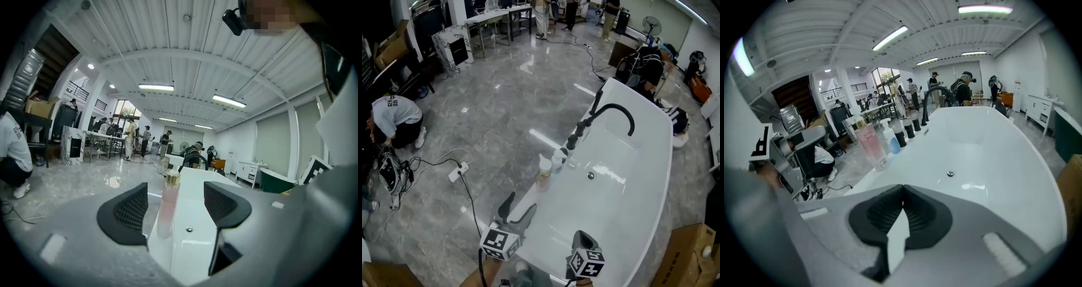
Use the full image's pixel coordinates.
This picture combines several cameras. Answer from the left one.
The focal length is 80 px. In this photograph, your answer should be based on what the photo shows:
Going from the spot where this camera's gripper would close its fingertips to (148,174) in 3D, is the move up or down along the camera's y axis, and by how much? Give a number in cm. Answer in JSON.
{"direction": "down", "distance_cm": 86.5}

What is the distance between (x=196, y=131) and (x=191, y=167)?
3937 millimetres

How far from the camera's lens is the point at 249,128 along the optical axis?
11.028 ft

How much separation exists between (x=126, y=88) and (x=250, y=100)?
5.023 m

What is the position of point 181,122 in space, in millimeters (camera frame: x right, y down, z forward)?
(215, -1235, 5314)

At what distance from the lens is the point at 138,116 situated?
537.3cm

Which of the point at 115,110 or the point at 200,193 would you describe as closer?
the point at 200,193

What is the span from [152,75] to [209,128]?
4.441m

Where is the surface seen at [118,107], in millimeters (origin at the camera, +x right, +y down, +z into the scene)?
(-4374, -2547, 5260)

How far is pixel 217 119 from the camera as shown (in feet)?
15.830

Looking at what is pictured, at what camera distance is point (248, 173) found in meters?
2.456

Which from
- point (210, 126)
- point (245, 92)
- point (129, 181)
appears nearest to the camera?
point (129, 181)

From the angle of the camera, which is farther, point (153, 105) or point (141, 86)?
point (153, 105)

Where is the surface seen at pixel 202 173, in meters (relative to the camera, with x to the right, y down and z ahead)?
(0.398, 0.521, 1.291)

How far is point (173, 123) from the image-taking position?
5344 mm

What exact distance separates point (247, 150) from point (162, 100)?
15.253ft

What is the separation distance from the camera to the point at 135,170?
2.262m

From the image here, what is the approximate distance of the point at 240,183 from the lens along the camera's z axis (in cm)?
248.4

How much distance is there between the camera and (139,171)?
2.249 m

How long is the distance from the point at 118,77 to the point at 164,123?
3.537 metres

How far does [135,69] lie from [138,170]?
314.6cm

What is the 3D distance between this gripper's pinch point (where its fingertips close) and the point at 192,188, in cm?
129.1

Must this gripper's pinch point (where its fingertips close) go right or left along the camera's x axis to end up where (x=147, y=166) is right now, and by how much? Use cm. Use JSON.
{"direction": "left", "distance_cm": 115.5}

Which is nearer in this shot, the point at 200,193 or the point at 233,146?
the point at 200,193

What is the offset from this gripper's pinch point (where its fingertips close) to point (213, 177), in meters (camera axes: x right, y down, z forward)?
(0.564, 0.524, 1.147)

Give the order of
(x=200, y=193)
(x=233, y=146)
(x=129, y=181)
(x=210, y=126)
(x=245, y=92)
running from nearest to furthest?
(x=200, y=193) → (x=129, y=181) → (x=245, y=92) → (x=233, y=146) → (x=210, y=126)

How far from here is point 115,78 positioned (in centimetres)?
224.3
